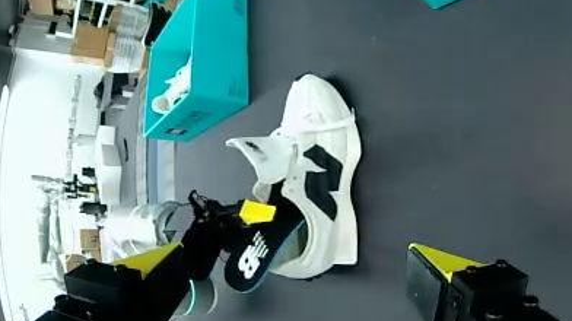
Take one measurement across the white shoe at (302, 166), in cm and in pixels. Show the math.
Real size ≈ 22.4 cm
Endpoints: (284, 113), (336, 264)
Apparent size = √((336 − 284)² + (264 − 113)²) = 160 px
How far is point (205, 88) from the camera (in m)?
0.581
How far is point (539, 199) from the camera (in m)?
0.237
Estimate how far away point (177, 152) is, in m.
0.964
